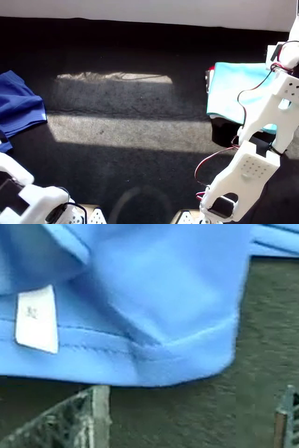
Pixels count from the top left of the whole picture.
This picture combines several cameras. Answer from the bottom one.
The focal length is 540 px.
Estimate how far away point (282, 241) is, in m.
0.157
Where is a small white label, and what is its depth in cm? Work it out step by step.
Position in the image: (37, 323)
Edge pixels: (36, 290), (36, 348)
Span in the image = 348 - 290 = 58 px
Physical span: about 1.6 cm
Depth = focal length * physical span / span in the image = 540 * 1.6 / 58 = 14.9 cm
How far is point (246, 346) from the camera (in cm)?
16.4
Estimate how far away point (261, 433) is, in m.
0.169
